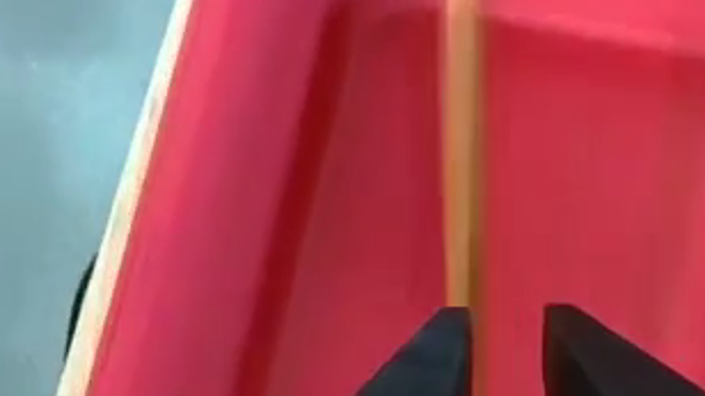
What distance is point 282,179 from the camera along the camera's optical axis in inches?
6.75

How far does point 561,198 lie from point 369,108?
5.0cm

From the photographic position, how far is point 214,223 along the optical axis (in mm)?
142

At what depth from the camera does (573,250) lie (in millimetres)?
165

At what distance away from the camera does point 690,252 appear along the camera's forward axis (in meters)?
0.157

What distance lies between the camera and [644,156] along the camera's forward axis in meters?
0.160

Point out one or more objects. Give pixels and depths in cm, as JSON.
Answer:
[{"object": "gold spoon", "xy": [461, 138], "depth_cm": 16.8}]

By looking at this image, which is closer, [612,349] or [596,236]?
[612,349]

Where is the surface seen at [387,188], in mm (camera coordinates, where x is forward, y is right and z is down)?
(175, 9, -2)

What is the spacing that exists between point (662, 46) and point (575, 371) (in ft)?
0.345

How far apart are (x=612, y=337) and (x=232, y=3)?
8.1 centimetres

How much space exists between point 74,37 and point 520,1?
972mm

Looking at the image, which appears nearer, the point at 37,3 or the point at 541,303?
the point at 541,303

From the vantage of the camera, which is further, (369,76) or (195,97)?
(369,76)

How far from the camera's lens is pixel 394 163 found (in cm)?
17.5

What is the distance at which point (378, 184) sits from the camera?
0.575ft

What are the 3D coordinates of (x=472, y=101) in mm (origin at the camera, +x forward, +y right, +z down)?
(168, 28, -22)

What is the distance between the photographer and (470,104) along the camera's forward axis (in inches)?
6.61
